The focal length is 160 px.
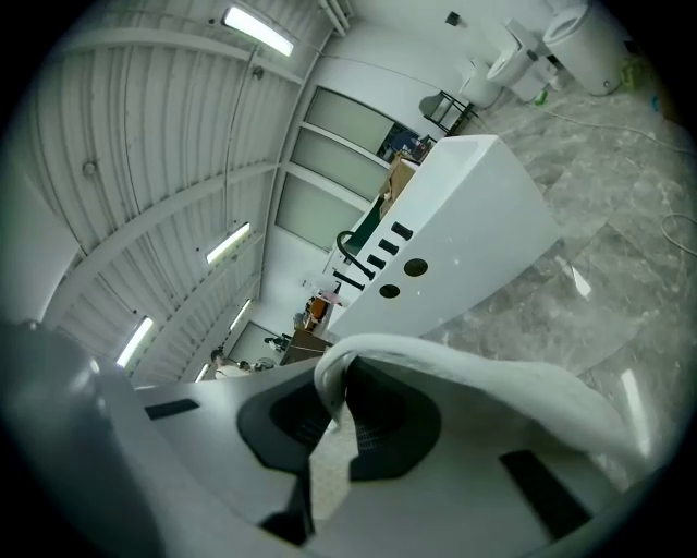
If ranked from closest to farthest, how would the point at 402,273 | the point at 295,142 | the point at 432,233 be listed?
the point at 432,233 → the point at 402,273 → the point at 295,142

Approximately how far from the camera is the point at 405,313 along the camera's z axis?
0.98 metres

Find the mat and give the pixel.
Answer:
(478, 376)

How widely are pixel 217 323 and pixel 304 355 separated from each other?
365.2cm

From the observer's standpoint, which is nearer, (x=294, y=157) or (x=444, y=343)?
(x=444, y=343)

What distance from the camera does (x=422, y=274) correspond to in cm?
75.6

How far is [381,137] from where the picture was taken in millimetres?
2510

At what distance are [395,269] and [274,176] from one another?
3.72 metres

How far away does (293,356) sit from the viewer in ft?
7.47

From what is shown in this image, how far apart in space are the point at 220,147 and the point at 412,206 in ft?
8.81

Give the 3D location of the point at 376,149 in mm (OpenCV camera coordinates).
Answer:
(547, -2432, 2683)

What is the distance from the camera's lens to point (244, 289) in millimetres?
4964

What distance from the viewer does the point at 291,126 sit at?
2.55 metres

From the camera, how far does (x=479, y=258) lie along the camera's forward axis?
0.62m

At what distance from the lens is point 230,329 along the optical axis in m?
4.52

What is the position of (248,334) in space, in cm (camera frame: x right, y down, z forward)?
(-337.7, 196.6, 497.2)

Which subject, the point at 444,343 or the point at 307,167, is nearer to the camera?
the point at 444,343

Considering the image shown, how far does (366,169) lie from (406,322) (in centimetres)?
313.5
